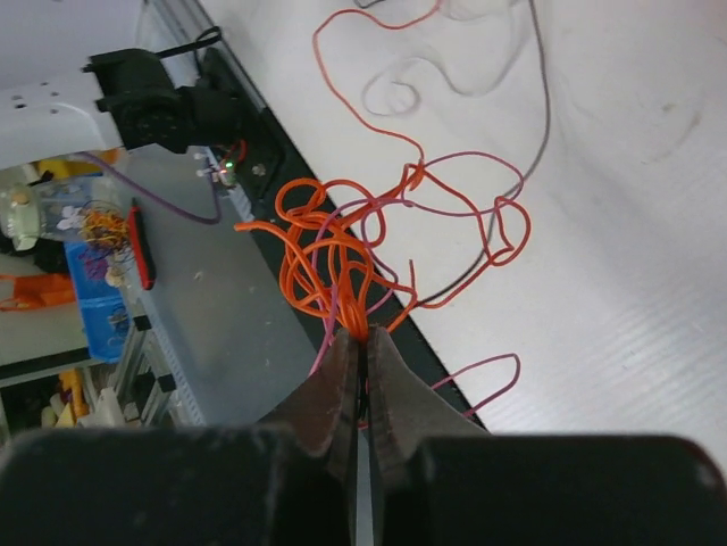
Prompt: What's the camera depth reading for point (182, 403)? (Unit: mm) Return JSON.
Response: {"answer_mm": 811}

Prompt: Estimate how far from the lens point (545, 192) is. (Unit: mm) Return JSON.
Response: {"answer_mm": 315}

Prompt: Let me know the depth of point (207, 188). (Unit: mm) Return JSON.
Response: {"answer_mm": 644}

